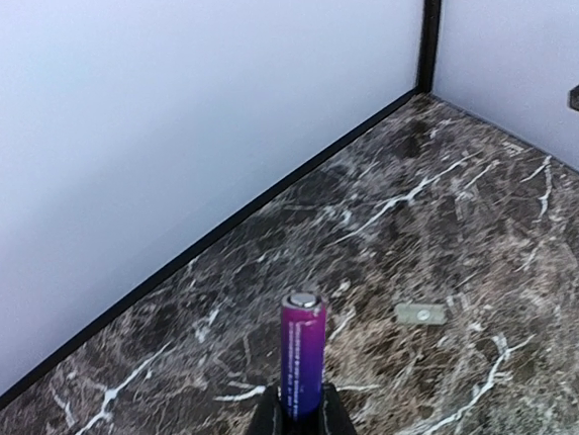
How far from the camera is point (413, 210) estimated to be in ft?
1.511

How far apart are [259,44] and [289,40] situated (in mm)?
50

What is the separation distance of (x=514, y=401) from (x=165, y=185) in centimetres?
46.9

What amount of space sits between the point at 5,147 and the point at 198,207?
0.860 ft

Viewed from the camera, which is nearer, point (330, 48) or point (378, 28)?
point (330, 48)

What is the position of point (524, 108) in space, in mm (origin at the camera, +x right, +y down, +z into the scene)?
(473, -218, 562)

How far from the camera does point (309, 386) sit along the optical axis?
0.075 metres

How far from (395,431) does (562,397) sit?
19.9 cm

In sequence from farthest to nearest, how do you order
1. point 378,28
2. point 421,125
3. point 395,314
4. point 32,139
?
1. point 421,125
2. point 378,28
3. point 395,314
4. point 32,139

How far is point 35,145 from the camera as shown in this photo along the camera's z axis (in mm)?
261

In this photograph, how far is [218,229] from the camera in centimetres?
49.6

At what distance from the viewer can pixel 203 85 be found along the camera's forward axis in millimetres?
366

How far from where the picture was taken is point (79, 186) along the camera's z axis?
1.041 feet

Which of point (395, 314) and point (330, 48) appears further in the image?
point (330, 48)

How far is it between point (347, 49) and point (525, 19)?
0.352 m

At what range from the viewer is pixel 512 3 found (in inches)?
17.86

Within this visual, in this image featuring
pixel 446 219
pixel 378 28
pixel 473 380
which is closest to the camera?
pixel 473 380

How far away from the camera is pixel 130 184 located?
363mm

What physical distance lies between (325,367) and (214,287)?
6.58 inches

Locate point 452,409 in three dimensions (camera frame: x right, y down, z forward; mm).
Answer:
(164, 195, 288)

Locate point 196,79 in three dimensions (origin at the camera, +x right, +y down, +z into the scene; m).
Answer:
(-0.103, -0.153, 0.355)

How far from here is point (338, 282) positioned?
40.4 cm

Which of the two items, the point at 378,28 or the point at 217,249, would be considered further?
the point at 378,28
